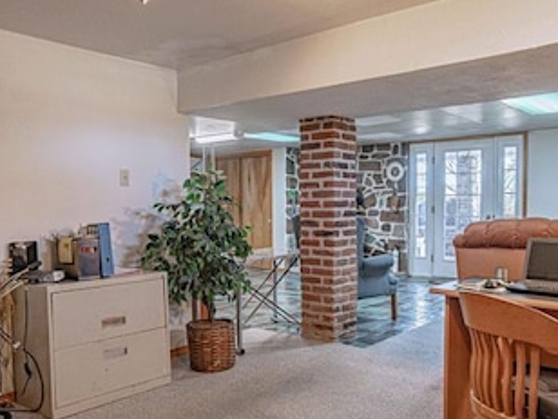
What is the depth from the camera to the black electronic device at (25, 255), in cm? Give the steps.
Opposite edges: (23, 240), (23, 272)
Actual size across the view ≈ 19.3 cm
Size in pixels = 272 − 240 = 32 px
Focal length ≈ 510 px
Distance = focal length × actual size / size in pixels = 510 × 19.3 / 32 = 307.6 cm
